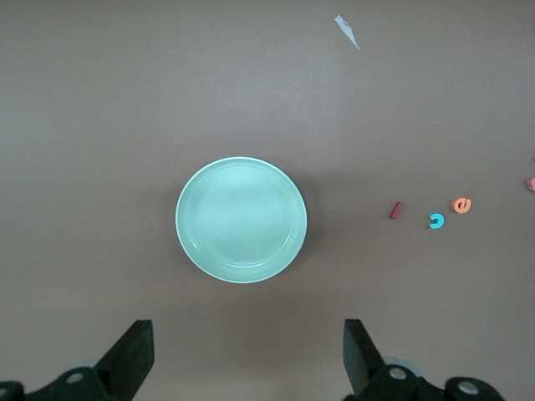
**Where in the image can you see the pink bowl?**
Not visible.

